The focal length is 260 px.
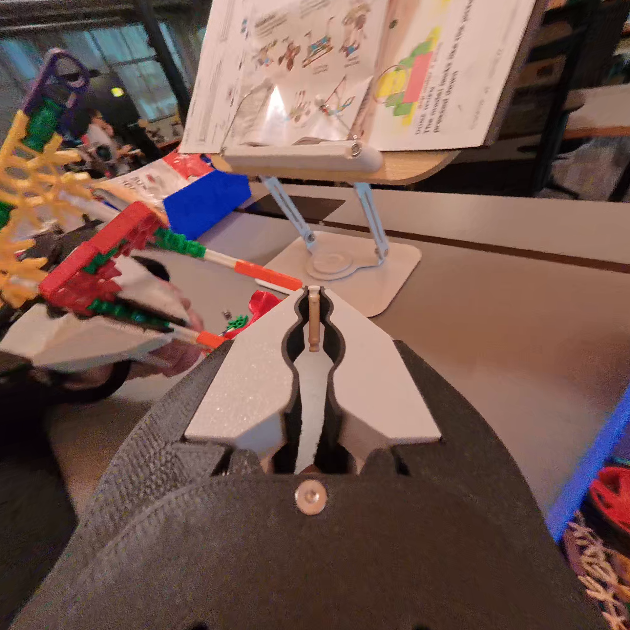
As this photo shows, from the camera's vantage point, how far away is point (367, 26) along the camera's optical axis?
22.1cm

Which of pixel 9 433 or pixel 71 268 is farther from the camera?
pixel 9 433

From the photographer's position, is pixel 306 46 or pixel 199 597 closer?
pixel 199 597

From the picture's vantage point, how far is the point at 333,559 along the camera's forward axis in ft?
0.138

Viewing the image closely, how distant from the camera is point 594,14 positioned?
72.4 centimetres

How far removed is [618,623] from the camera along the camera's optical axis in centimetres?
12.8

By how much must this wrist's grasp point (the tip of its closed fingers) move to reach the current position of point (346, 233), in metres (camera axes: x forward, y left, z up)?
(0.330, -0.057, 0.134)

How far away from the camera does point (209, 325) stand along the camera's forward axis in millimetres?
379

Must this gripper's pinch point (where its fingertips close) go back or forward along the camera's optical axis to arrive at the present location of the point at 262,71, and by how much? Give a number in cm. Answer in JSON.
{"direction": "forward", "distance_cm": 15.6}

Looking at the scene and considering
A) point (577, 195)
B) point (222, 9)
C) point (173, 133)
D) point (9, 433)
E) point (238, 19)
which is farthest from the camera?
point (173, 133)

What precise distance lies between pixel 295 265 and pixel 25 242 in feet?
1.143

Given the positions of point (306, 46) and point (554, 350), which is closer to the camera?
point (554, 350)

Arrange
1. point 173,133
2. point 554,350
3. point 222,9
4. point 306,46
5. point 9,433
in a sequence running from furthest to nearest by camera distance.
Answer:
point 173,133 > point 222,9 > point 9,433 > point 306,46 > point 554,350

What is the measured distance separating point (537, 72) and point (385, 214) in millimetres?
936

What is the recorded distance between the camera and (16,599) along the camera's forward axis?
18.0 cm

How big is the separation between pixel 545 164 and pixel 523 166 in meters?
0.071

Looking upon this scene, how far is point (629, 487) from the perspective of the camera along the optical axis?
0.504 feet

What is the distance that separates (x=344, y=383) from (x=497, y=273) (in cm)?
33.8

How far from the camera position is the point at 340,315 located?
10.8cm

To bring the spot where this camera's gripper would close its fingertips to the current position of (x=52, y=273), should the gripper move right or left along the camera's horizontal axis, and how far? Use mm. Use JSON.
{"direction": "left", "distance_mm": 89}

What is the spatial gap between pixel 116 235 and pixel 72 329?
0.049 m

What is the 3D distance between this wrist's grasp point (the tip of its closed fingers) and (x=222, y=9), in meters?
0.486

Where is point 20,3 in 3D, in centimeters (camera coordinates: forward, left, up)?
(358.3, 399.2, 422.8)

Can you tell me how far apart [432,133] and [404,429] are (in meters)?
0.219

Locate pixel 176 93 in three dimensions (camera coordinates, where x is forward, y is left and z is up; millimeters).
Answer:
(923, 485, 774)

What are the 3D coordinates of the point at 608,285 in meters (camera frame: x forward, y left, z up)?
(0.280, -0.311, 0.031)

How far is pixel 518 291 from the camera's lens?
30.1cm
